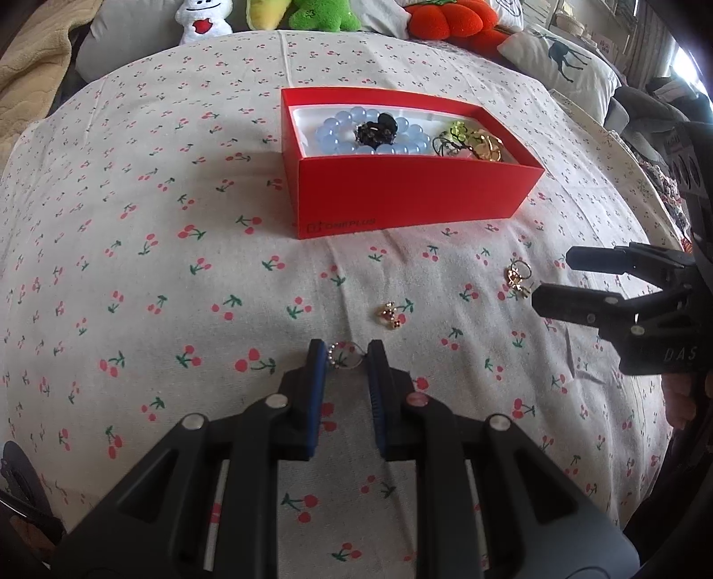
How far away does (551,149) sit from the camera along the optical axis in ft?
0.967

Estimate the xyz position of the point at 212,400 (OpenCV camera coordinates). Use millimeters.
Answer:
(-58, 53, 103)

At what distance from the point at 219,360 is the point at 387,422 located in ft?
0.265

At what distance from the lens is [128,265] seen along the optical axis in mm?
123

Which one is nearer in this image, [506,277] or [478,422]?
[478,422]

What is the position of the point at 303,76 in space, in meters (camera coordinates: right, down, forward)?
(-0.050, -0.252, 0.268)

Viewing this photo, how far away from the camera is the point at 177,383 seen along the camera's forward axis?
0.103 metres

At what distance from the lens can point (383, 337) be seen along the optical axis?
0.130m

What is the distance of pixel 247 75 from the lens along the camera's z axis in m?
0.256

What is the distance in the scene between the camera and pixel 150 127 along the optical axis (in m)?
0.194

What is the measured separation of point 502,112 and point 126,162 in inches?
20.09

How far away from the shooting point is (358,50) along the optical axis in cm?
29.4

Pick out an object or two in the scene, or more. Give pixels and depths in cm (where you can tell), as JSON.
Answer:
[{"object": "blue bead bracelet", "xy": [343, 118]}, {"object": "small gold earring", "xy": [391, 314], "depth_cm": 13.7}, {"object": "small silver ring", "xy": [344, 355]}, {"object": "red box", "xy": [414, 196], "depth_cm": 14.6}]

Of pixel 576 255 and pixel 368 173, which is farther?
pixel 576 255

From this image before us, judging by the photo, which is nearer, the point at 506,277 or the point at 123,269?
the point at 123,269

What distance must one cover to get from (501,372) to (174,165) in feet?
0.861

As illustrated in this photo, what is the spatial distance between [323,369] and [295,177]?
9.0cm

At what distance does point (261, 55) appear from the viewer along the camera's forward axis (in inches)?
10.51
